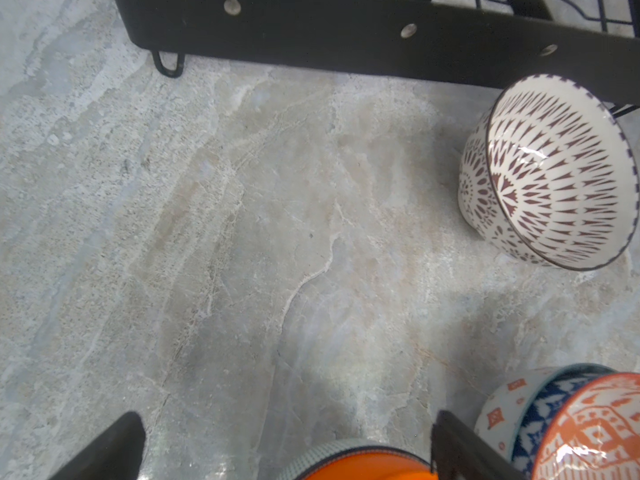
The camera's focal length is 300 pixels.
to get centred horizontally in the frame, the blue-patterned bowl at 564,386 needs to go left.
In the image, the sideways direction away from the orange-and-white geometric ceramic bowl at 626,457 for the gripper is left.
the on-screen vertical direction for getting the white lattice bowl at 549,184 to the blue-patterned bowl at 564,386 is down
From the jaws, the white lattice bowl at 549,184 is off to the right as seen in the photo.
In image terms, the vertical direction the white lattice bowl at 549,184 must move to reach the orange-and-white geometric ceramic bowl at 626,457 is down.
